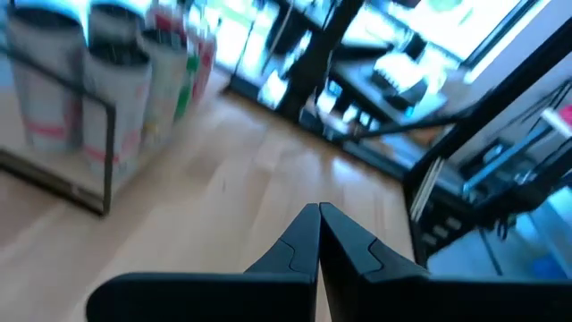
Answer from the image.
Is the camera more than 20 centimetres away from the surface at x=23, y=159?
Answer:
yes
Report the depth difference of the surface at x=428, y=15 with respect to the shelf at x=62, y=173. I need it in cm. Number only.
Answer:
274.9
How far from the camera would you say the surface at x=71, y=296 is, in cm? Number only.
Answer:
29.4
Would you say the surface at x=354, y=62 or the surface at x=125, y=121 is farther from the camera?
Answer:
surface at x=354, y=62
Could you estimate how far the surface at x=283, y=241 is from the camera, in cm? Number only.
Answer:
7.3
Say the depth of the surface at x=37, y=88. I need it in cm. Number only.
Answer:
27.7
